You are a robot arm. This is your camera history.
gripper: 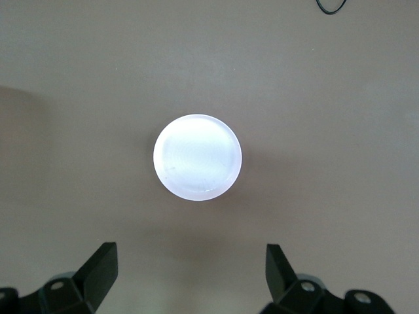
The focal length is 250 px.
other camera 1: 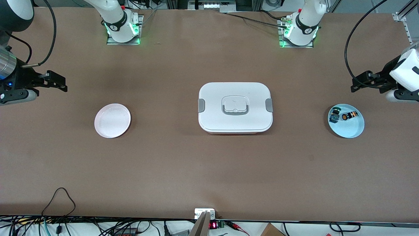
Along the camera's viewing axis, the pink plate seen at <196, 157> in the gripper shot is 54.6 centimetres out.
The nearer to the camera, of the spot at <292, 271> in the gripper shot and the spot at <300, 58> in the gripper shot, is the spot at <292, 271> in the gripper shot.
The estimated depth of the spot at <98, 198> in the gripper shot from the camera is 57.2 centimetres.
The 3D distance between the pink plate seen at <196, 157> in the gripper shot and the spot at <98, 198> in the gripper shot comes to 24.6 centimetres.
